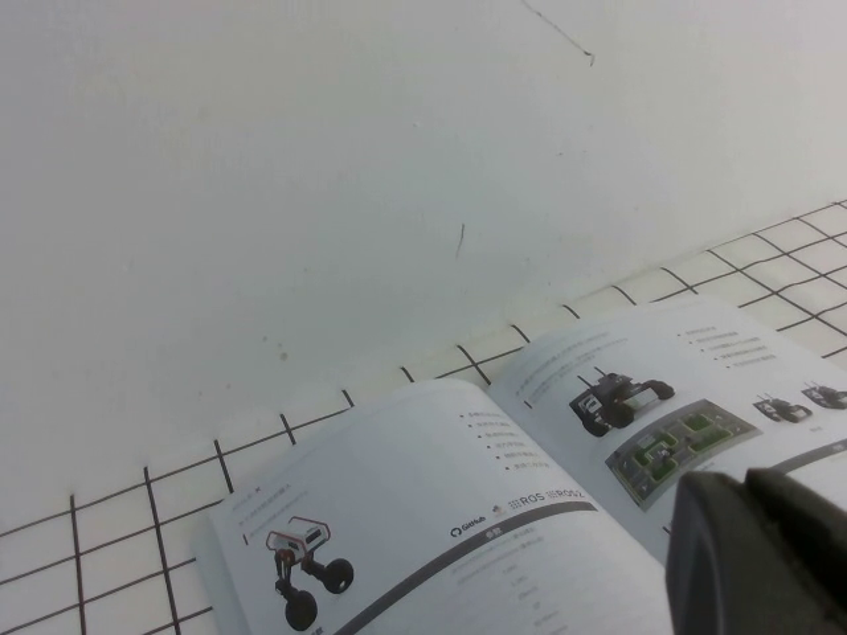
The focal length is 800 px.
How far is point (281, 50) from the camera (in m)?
0.458
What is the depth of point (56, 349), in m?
0.500
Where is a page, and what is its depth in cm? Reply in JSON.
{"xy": [428, 519], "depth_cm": 44.1}
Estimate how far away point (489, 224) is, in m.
0.590
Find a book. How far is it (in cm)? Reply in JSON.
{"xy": [457, 508], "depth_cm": 44.2}
